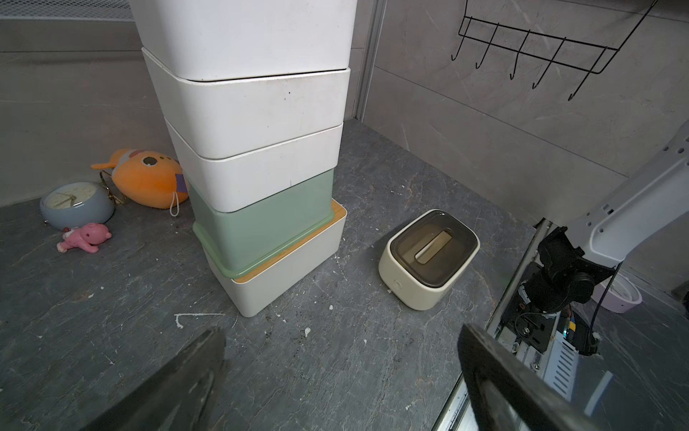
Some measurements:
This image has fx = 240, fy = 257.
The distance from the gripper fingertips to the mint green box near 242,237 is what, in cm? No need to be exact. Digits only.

22

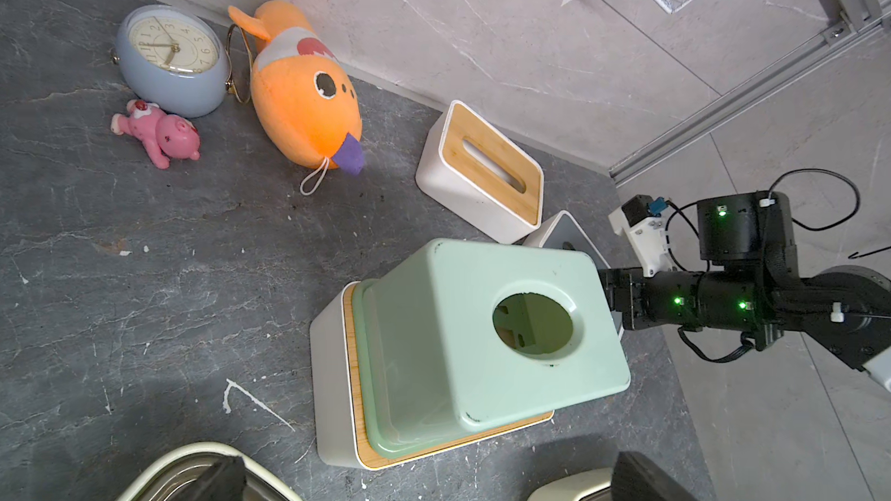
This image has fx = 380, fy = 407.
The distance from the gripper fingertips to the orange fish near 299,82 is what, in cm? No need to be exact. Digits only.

34

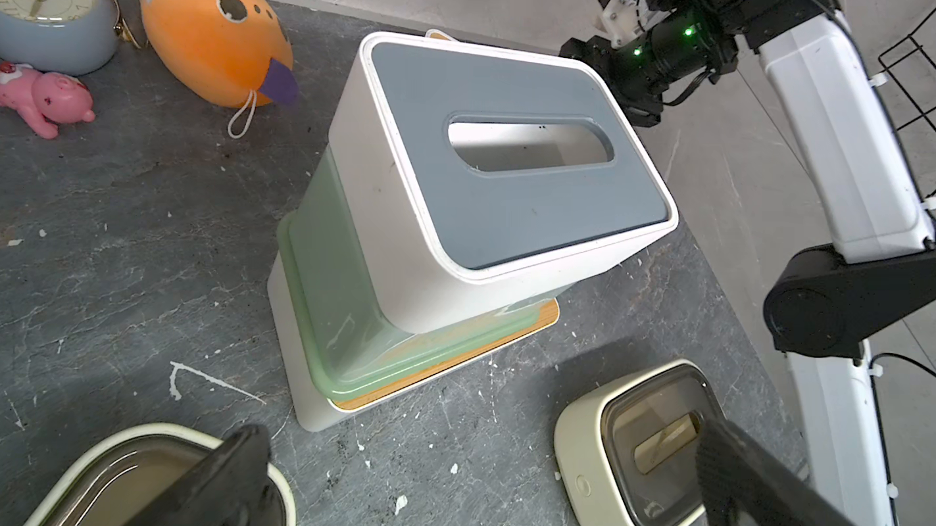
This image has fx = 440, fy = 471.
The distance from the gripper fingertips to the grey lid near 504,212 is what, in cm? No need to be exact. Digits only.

11

